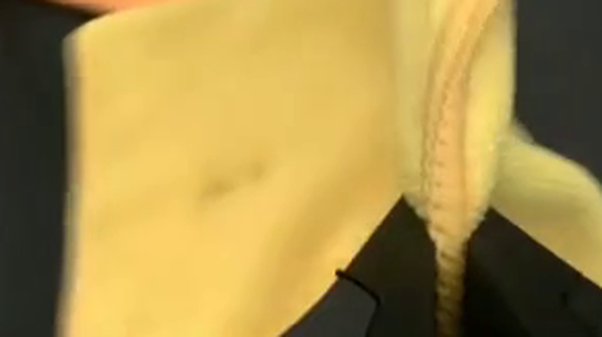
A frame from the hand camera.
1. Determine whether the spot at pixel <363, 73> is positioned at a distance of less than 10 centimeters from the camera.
no
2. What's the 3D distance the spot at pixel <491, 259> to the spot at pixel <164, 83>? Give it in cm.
about 20.6 centimeters
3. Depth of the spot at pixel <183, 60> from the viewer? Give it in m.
about 0.267 meters
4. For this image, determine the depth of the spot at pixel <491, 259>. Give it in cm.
about 7.9 centimeters
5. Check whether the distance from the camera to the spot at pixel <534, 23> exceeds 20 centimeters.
yes
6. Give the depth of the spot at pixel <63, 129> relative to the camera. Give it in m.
about 0.272 meters
